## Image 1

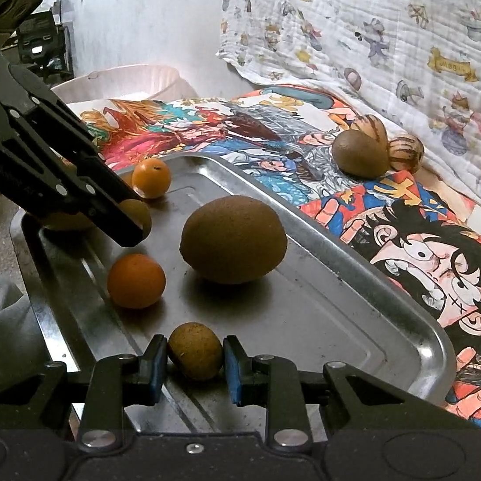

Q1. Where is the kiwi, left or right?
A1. Right.

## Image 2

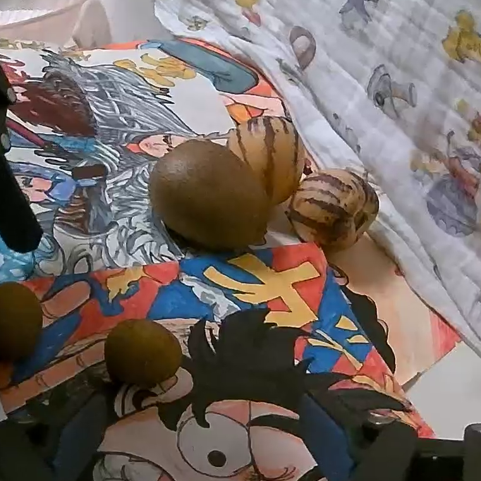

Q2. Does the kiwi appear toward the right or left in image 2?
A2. Left.

